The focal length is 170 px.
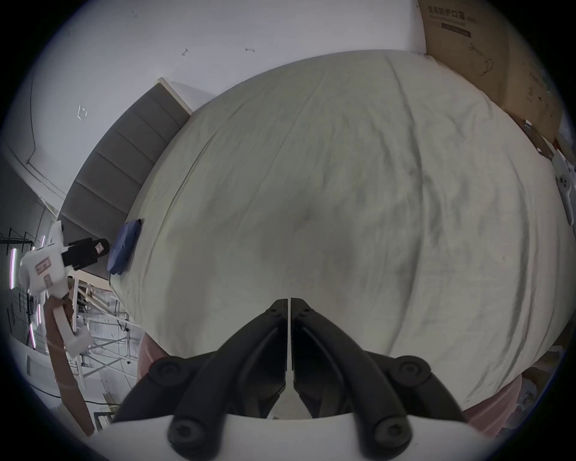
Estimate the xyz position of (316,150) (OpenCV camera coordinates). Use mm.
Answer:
(43, -124, 242)

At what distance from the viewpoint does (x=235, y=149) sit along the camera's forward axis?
33.5 centimetres

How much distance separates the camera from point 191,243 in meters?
0.267

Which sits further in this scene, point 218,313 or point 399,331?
point 218,313

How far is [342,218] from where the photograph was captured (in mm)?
185

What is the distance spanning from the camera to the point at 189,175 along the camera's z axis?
37.9 centimetres

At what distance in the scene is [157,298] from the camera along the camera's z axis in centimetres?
25.5

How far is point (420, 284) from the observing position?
0.416 feet

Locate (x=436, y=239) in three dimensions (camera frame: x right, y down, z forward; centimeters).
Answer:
(15.5, 0.9, 13.4)

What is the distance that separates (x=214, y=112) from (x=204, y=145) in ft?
1.007

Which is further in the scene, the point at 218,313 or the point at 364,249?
the point at 218,313

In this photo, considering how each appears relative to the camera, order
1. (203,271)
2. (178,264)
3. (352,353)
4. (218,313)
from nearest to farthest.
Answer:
1. (352,353)
2. (218,313)
3. (203,271)
4. (178,264)

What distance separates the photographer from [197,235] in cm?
26.8

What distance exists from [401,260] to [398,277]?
0.057 feet

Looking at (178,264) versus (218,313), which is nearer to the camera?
(218,313)

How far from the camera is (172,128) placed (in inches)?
29.65

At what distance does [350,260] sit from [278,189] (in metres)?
0.138

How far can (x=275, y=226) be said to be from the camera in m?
0.214

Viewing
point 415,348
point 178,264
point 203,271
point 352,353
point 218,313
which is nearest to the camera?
point 352,353

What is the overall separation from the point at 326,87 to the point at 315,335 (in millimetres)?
497

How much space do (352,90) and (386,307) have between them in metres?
0.426

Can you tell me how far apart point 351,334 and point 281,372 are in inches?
3.60

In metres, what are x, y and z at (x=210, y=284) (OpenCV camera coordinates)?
(-0.110, 0.076, 0.218)
